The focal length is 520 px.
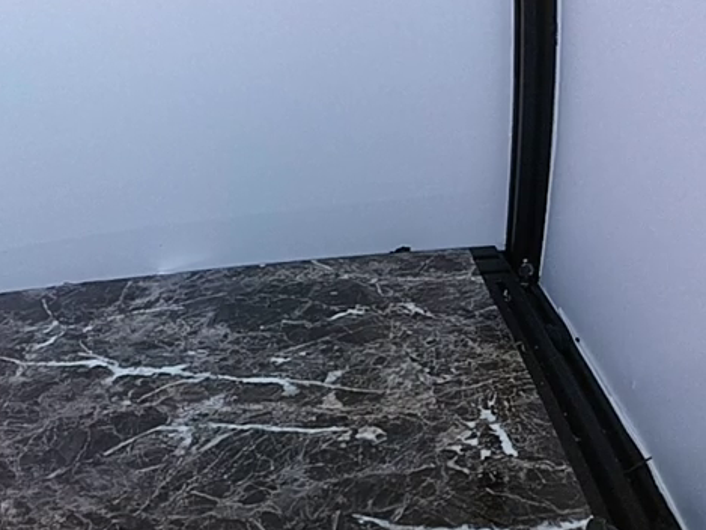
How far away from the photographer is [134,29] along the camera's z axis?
40.0cm

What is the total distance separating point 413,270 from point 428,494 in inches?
9.13

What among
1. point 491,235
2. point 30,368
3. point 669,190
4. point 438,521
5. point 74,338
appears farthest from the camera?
point 491,235

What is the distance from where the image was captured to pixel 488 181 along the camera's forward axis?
484 millimetres

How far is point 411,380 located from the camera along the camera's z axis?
0.316 m

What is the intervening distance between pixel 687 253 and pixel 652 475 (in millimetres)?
129

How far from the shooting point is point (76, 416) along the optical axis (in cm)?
29.9

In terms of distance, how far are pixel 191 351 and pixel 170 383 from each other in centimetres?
3.5

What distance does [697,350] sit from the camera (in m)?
0.237

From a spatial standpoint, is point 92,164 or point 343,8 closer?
point 343,8

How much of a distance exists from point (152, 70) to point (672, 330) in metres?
0.452

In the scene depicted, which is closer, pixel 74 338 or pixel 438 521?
pixel 438 521

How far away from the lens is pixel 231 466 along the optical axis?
0.857 ft

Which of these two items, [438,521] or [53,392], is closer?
[438,521]

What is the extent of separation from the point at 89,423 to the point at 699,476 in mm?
366

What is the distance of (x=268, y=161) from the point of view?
1.527 ft

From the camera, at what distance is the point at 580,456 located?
0.819 feet

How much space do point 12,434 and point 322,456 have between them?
0.703 feet

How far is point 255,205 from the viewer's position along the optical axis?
0.484 m

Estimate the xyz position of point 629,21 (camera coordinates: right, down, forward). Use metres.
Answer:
(0.180, -0.163, 0.281)

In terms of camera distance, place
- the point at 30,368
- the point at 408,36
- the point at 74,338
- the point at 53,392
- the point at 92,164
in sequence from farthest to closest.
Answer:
the point at 92,164
the point at 408,36
the point at 74,338
the point at 30,368
the point at 53,392

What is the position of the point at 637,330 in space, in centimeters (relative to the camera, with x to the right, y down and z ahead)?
(19.1, 4.1, 30.8)

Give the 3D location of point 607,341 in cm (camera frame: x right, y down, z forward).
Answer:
(19.1, 5.5, 35.1)
